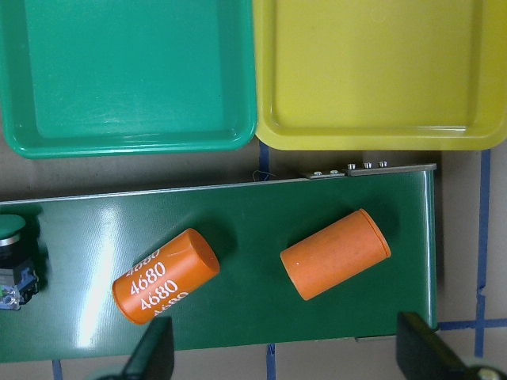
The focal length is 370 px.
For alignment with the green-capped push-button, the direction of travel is left.
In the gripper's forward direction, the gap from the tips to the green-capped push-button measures 17 cm.
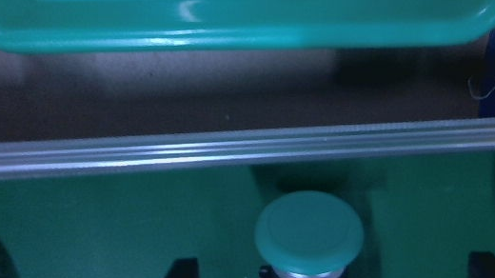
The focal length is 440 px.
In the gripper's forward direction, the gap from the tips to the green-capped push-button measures 1 cm.
